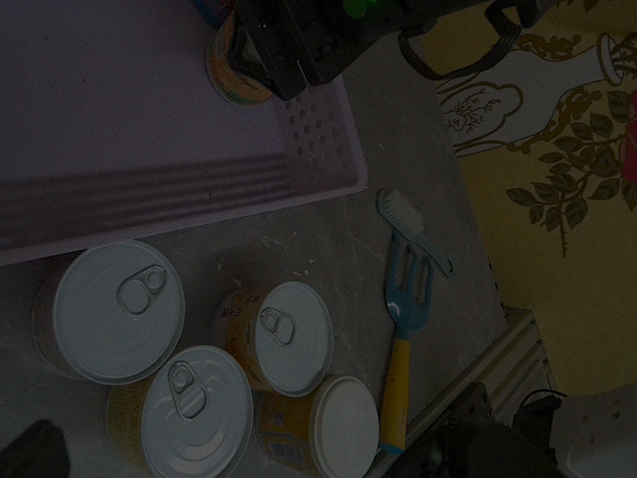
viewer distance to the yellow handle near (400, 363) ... 0.48 metres
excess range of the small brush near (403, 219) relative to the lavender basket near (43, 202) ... 0.27 metres
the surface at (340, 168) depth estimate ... 0.39 metres
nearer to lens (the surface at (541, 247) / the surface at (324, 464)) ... The surface at (324, 464)
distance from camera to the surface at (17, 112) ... 0.26 metres
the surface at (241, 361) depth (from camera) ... 0.31 metres
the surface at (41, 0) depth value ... 0.28 metres
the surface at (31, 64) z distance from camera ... 0.27 metres
